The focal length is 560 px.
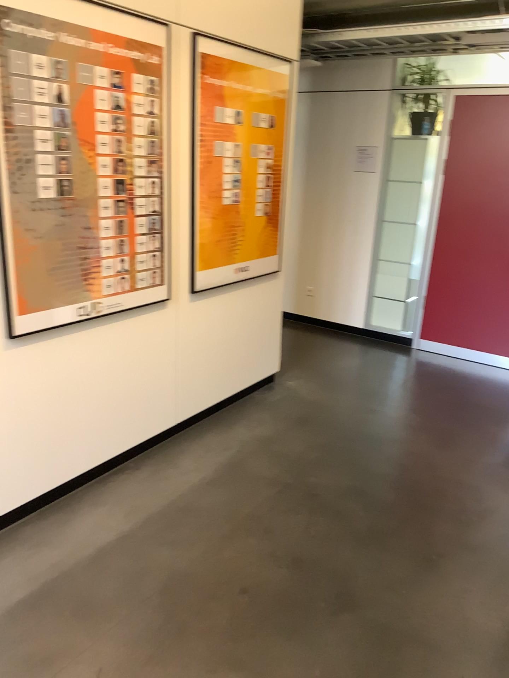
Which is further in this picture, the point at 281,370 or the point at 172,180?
the point at 281,370

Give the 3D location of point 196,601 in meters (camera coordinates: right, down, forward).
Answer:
(-0.21, 1.00, 2.09)

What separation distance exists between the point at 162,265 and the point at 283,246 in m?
2.24

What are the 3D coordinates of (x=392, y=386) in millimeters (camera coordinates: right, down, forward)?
(1023, 406, 4160)

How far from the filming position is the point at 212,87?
2953 millimetres

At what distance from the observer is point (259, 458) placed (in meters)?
3.11

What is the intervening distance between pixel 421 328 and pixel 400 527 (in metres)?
2.66

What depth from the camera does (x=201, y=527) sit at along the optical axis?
8.21 ft

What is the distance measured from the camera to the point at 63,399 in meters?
2.57

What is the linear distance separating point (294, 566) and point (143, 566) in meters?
0.60

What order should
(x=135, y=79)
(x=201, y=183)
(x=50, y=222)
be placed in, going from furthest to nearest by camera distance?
(x=201, y=183) > (x=135, y=79) > (x=50, y=222)

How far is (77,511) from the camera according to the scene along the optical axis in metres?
2.56

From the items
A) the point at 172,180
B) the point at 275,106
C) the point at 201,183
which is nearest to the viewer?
the point at 172,180

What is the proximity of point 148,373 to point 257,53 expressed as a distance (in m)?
1.92

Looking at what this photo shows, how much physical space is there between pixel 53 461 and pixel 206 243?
56.0 inches

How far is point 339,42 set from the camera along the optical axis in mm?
3650

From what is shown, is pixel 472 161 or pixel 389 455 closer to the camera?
pixel 389 455

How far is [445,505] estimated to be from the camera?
2748mm

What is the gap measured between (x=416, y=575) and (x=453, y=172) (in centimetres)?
335

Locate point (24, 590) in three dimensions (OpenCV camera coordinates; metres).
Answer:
(-0.85, 0.96, 2.09)

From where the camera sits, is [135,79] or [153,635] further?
[135,79]

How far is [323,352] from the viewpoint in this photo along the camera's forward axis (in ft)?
15.8

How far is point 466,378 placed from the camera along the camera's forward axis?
4371 mm
